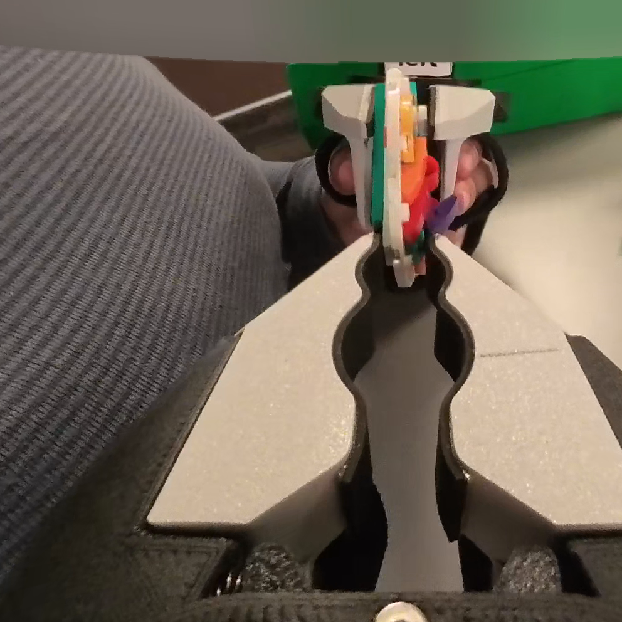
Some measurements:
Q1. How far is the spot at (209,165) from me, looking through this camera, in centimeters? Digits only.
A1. 23.2

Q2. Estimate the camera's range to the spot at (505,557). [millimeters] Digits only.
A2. 70

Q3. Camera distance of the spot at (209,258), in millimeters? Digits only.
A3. 204

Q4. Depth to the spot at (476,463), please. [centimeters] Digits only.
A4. 7.0

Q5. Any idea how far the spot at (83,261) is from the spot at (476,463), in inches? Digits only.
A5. 5.1

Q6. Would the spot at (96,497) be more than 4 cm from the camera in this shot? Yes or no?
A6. yes

